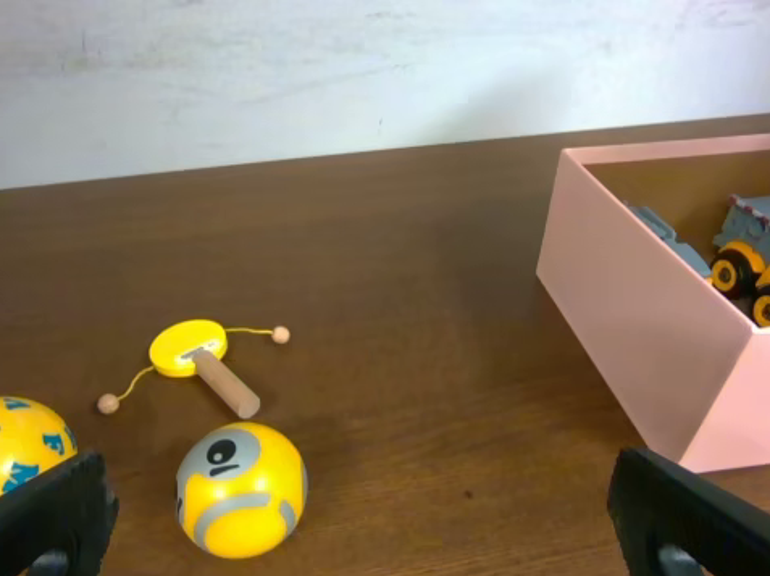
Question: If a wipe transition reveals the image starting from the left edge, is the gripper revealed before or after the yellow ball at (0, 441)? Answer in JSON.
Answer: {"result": "after"}

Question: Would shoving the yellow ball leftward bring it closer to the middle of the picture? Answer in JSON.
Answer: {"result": "no"}

